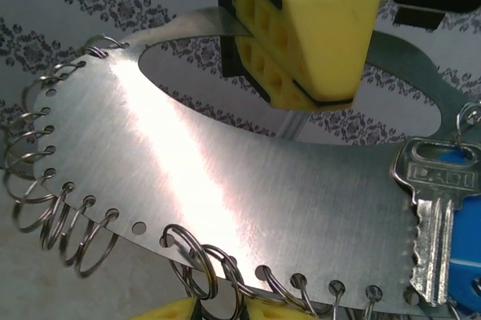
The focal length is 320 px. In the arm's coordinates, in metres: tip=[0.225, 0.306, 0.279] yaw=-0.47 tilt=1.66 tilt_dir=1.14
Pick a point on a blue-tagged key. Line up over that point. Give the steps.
Blue-tagged key: pixel (436, 225)
Going straight down, the gripper lands at: (222, 314)
Offset right in the picture ≈ 0.040 m
Offset up in the picture ≈ 0.002 m
Picture right, in the arm's axes = (cos(yaw), sin(yaw)) = (cos(-0.47), sin(-0.47)) = (0.892, -0.453)
Picture up, in the arm's axes = (-sin(yaw), cos(yaw)) = (0.453, 0.892)
Move = offset right * picture right + offset up * picture up = 0.040 * (0.892, -0.453) + 0.002 * (0.453, 0.892) = (0.037, -0.016) m
New position = tip + move = (0.225, 0.306) + (0.037, -0.016) = (0.262, 0.290) m
Length of the move = sqrt(0.037^2 + (-0.016)^2) = 0.040 m
Lined up before the move (within 0.02 m)? 0.040 >= 0.02, so no
